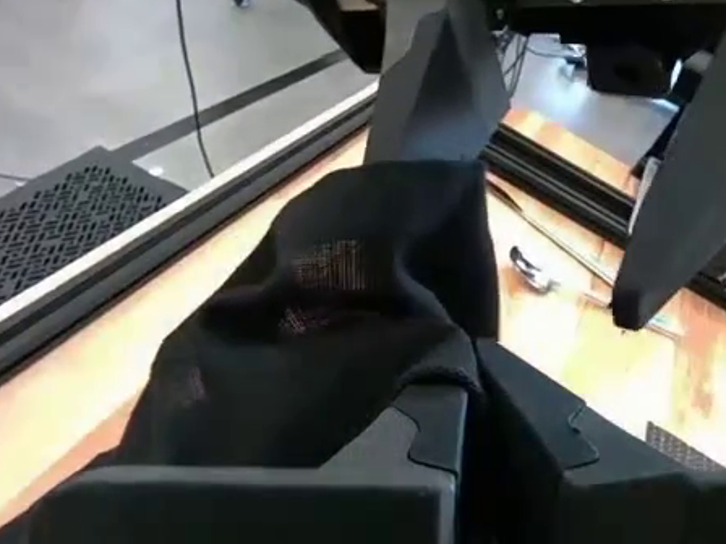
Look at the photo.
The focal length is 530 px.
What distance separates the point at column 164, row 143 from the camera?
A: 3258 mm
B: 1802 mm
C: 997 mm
B
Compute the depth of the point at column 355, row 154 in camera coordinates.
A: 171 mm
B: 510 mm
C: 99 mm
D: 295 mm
B
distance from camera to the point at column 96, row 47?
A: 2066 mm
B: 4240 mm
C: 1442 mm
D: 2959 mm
A
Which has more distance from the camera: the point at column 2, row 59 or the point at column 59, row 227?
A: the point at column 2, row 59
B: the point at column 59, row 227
A
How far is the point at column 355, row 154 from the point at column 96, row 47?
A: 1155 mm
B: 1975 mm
B
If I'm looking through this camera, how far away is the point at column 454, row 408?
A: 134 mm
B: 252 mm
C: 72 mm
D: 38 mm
C
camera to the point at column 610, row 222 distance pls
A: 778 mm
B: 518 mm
B
